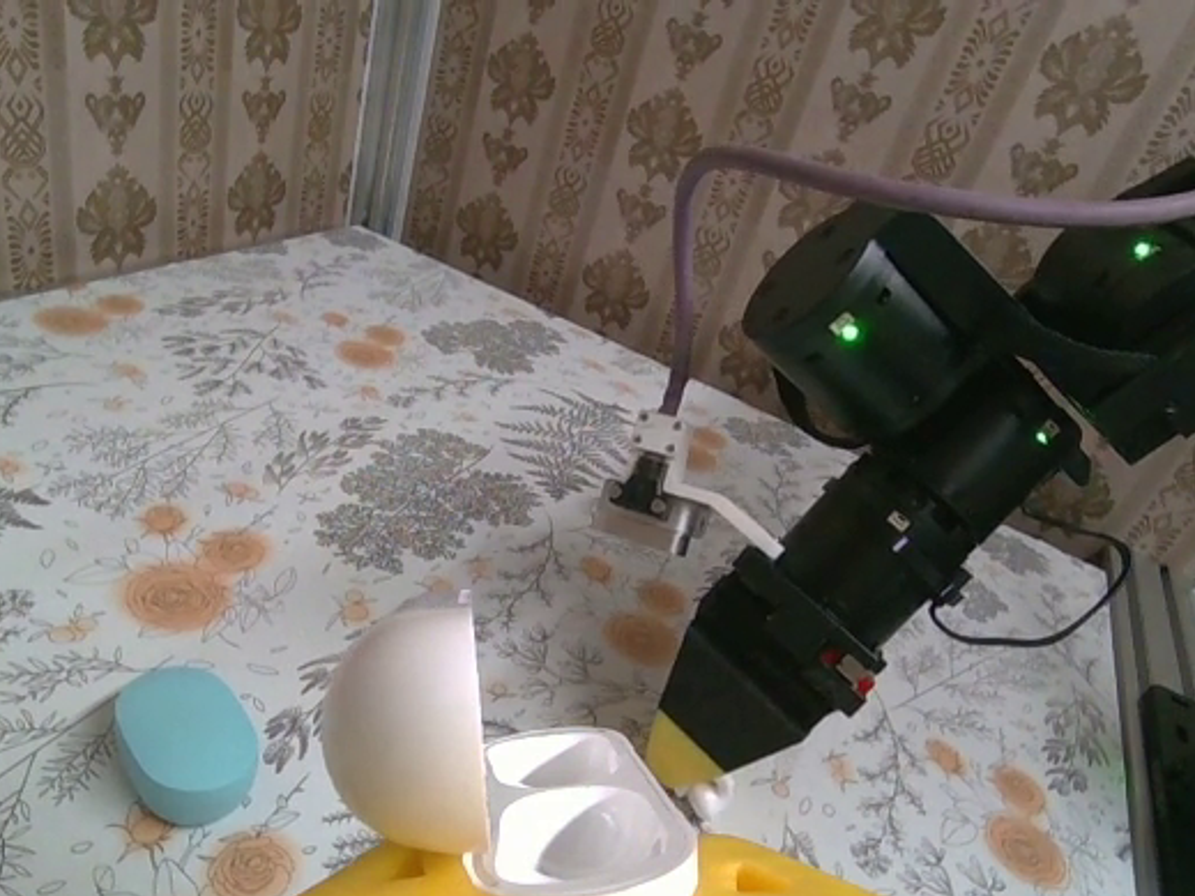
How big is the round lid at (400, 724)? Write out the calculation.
Real size ≈ 1.9 cm
Endpoints: (393, 616), (409, 844)
Apparent size = √((409 - 393)² + (844 - 616)²) = 229 px
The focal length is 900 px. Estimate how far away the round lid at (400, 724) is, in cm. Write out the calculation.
Depth = focal length × real size / apparent size = 900 × 1.9 / 229 = 7.5 cm
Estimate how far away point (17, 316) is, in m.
0.542
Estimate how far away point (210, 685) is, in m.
0.327
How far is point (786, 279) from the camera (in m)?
0.314
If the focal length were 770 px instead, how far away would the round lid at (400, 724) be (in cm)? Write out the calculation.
Depth = focal length × real size / apparent size = 770 × 1.9 / 229 = 6.4 cm
